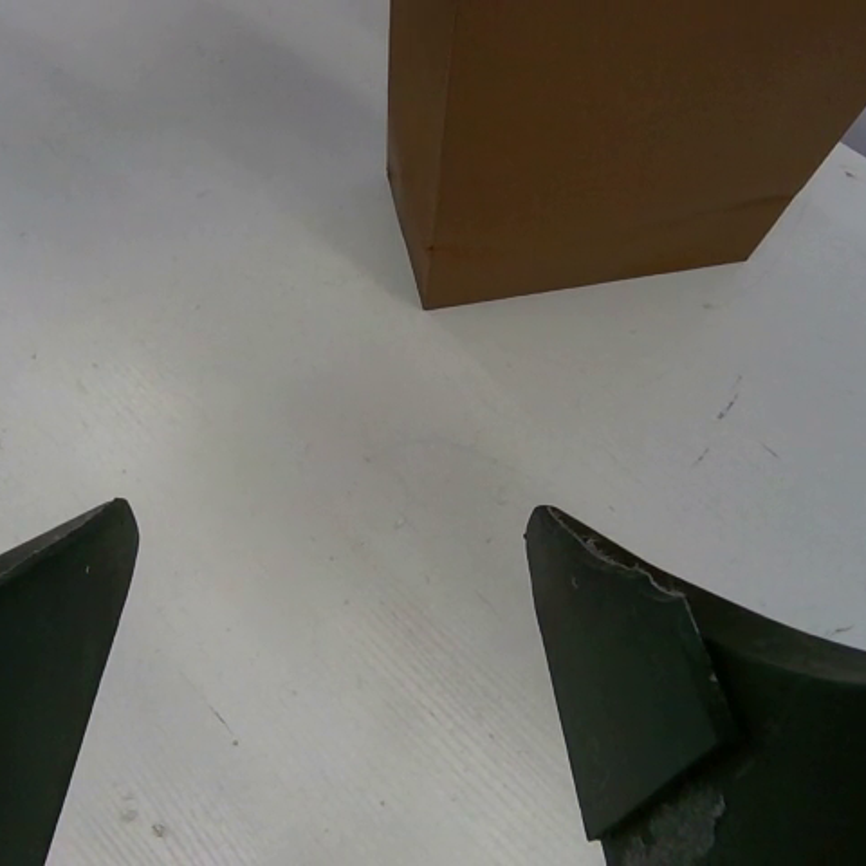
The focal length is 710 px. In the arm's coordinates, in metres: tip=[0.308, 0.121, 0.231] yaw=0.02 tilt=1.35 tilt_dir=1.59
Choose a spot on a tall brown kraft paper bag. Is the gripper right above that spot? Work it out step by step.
Tall brown kraft paper bag: at (578, 143)
Where the gripper would land: (341, 677)
Gap right in the picture ≈ 0.107 m
Gap up in the picture ≈ 0.219 m
Picture right, in the arm's axes = (cos(yaw), sin(yaw)) = (cos(0.02), sin(0.02)) = (1.000, 0.020)
Picture up, in the arm's axes = (-sin(yaw), cos(yaw)) = (-0.020, 1.000)
Move = gap right × picture right + gap up × picture up = 0.107 × (1.000, 0.020) + 0.219 × (-0.020, 1.000) = (0.103, 0.221) m
Target = tip + move = (0.308, 0.121) + (0.103, 0.221) = (0.411, 0.342) m
Distance to move = √(0.103² + 0.221²) = 0.244 m
Lined up (within 0.02 m)? 0.244 ≥ 0.02, so no
